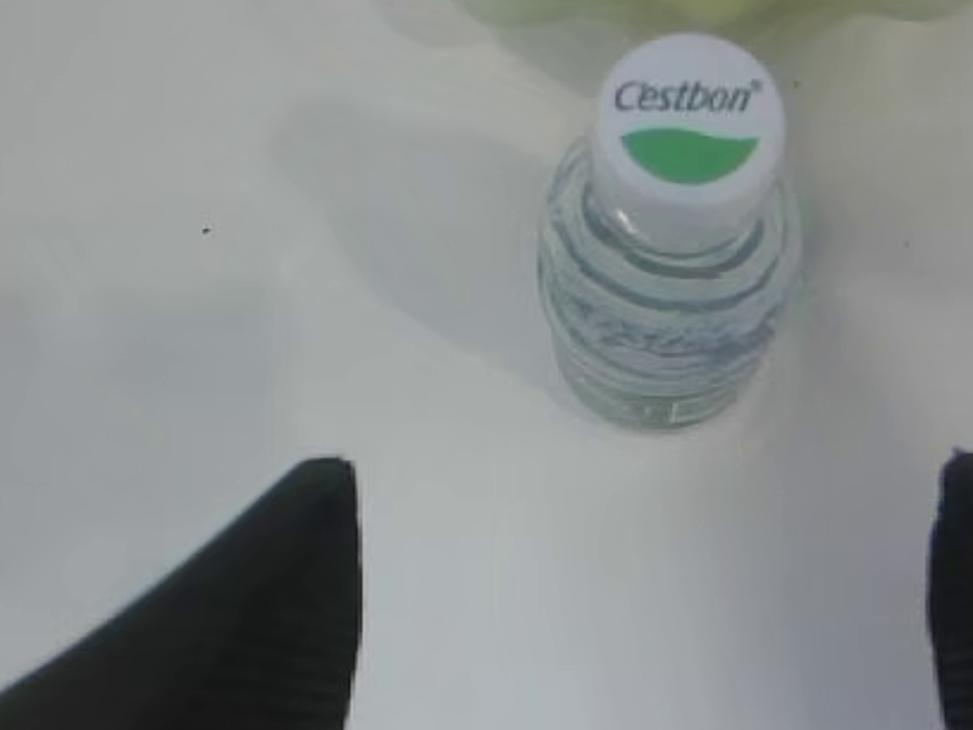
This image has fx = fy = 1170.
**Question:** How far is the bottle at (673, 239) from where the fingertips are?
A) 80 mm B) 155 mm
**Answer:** A) 80 mm

